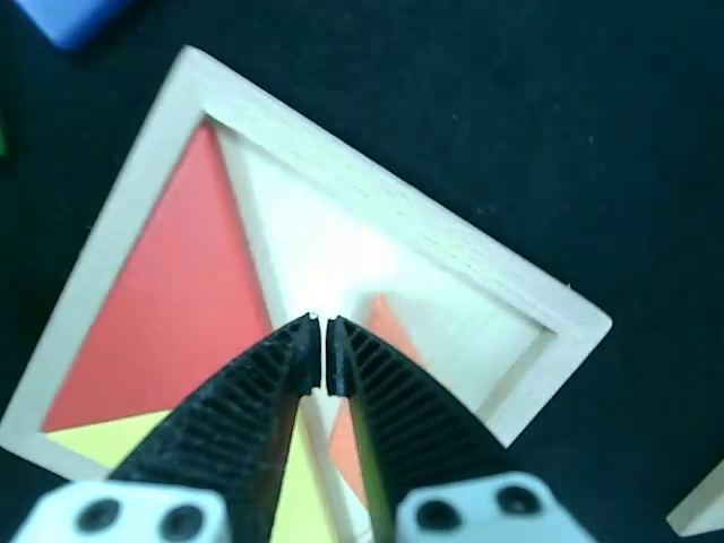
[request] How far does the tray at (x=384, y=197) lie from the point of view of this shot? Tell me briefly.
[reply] Somewhere near 5.1 inches.
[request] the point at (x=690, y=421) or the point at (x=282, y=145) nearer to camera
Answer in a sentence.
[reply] The point at (x=282, y=145) is nearer.
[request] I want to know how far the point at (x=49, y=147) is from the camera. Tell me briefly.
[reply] 5.1 inches, roughly.
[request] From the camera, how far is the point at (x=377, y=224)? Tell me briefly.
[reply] Approximately 5.3 inches.
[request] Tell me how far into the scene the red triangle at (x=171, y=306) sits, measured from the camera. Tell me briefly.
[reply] Roughly 5.5 inches from the viewpoint.
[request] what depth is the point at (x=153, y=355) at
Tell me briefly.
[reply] Roughly 5.6 inches from the viewpoint.
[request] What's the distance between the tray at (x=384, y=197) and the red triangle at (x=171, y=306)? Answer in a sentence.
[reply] The distance is about 2.5 inches.
